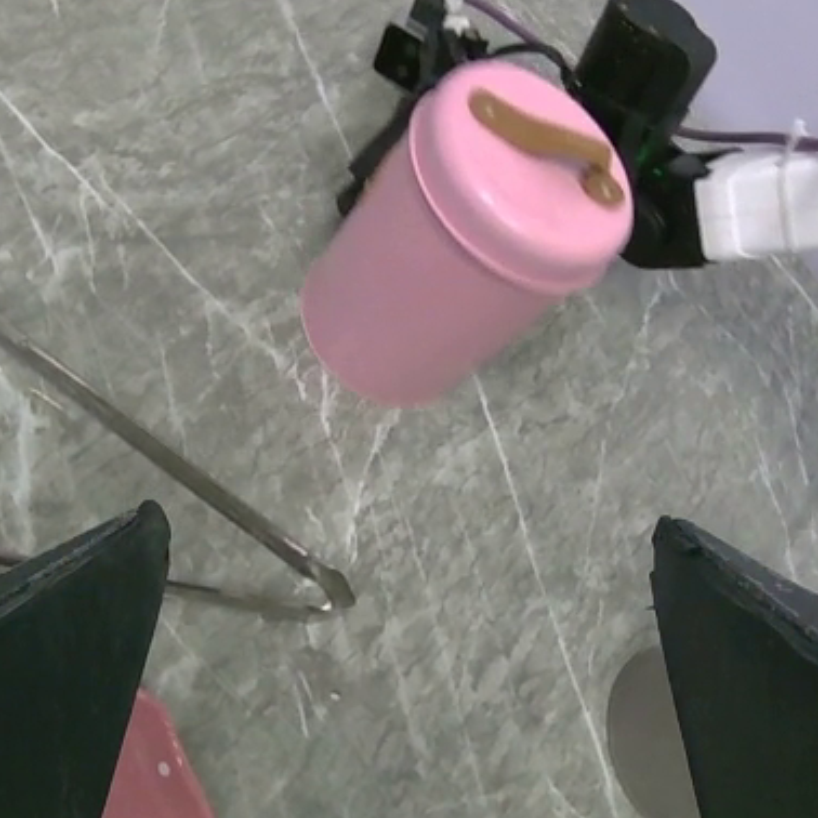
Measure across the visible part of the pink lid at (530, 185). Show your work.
Actual span ≈ 10.1 cm
Endpoints: (435, 90), (608, 263)
Apparent span = √((608 − 435)² + (263 − 90)²) = 245 px
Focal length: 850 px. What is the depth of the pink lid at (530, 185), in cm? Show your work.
Distance from the camera = focal length × actual span ÷ apparent span = 850 × 10.1 ÷ 245 = 35.0 cm
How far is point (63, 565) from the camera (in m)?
0.114
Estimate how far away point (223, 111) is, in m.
0.498
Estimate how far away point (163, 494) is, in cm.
39.7
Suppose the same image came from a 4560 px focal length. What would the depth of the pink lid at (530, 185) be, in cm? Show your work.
Distance from the camera = focal length × actual span ÷ apparent span = 4560 × 10.1 ÷ 245 = 188.0 cm
